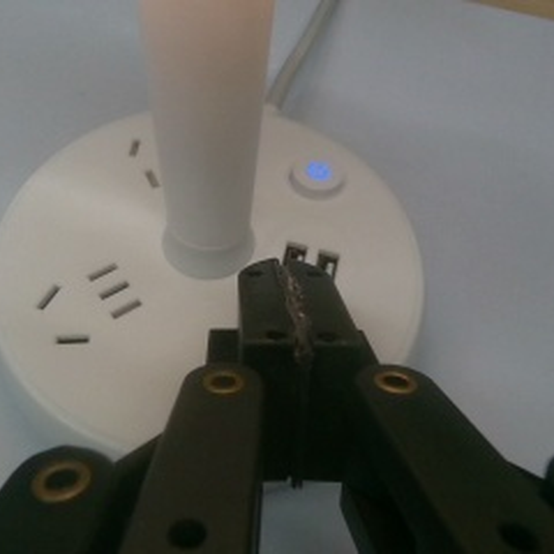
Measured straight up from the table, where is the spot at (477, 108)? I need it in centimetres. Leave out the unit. 0.0
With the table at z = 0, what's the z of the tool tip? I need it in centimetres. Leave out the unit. 4.1
